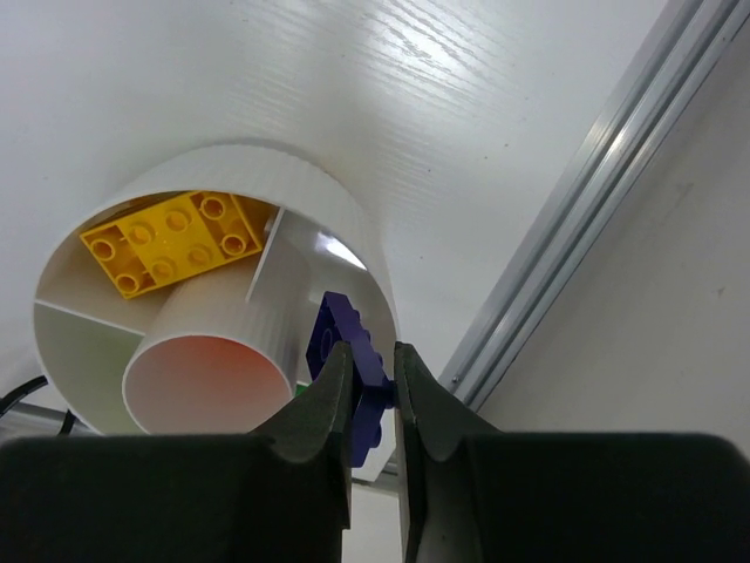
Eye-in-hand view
Prompt: How far do the arm's fingertips sit from the yellow lego at (152, 246)?
Response: Roughly 10.2 cm.

